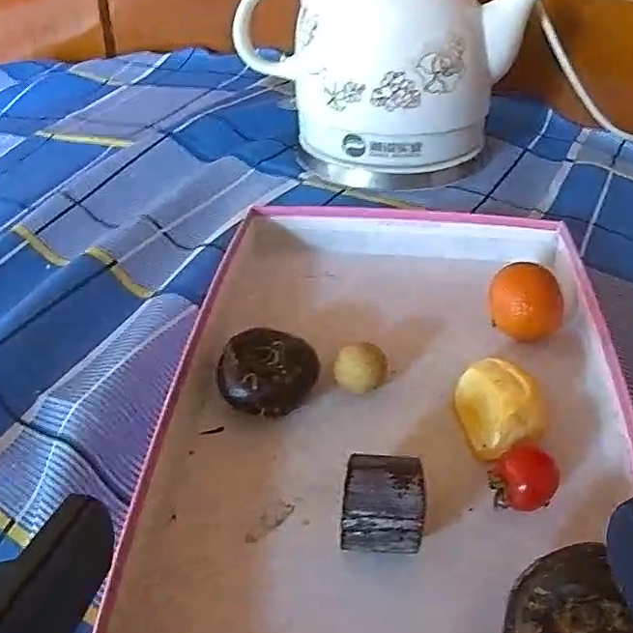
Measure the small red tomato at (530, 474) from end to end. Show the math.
True size ≈ 2.7 cm
Edge pixels: (497, 503), (550, 458)
Size in the image = √((550 - 497)² + (503 - 458)²) = 70 px
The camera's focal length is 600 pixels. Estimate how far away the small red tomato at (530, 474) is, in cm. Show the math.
Distance = focal length × true size / size in the image = 600 × 2.7 / 70 = 23.1 cm
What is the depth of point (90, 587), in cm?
8.8
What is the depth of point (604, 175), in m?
0.456
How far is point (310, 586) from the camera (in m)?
0.202
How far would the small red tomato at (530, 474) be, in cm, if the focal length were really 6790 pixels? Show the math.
Distance = focal length × true size / size in the image = 6790 × 2.7 / 70 = 261.9 cm
